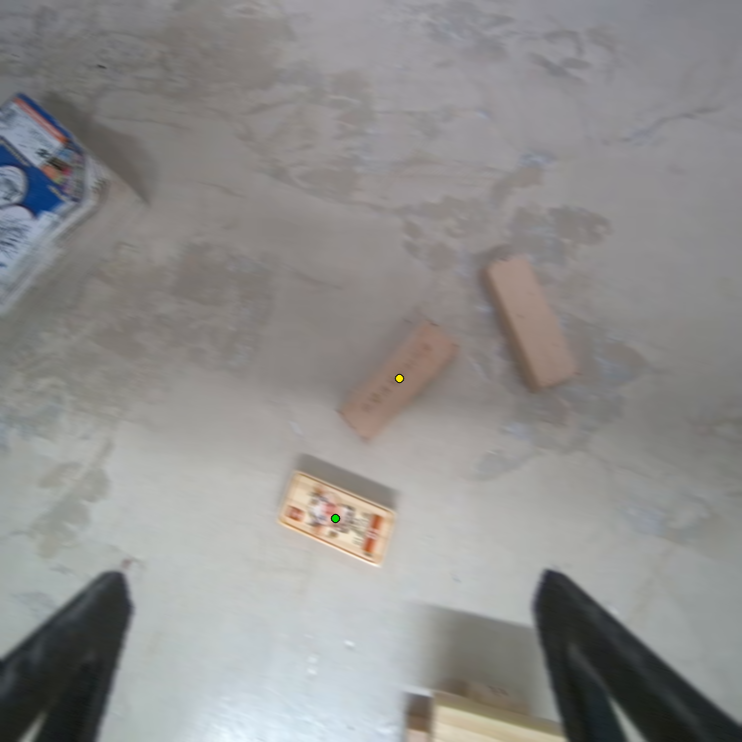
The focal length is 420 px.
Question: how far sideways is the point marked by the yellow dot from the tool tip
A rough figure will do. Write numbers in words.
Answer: Right four centimetres.

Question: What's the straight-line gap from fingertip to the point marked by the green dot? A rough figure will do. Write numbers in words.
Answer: Fourteen centimetres.

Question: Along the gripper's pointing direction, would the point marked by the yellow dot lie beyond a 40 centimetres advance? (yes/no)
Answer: No.

